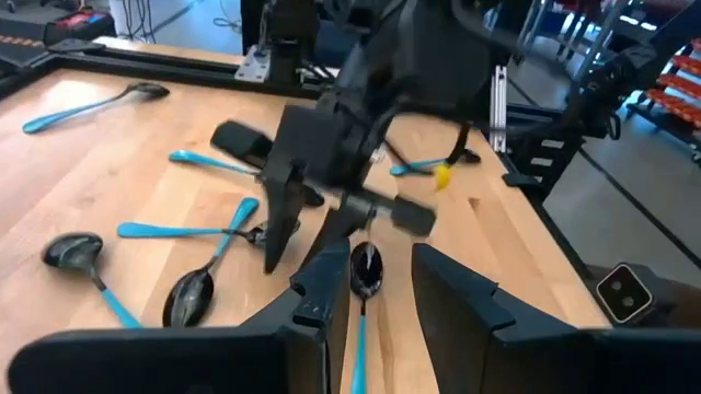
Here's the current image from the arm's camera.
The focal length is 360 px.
Measured from the fingertips, the spoon near (365, 271) is 8.6 inches away.
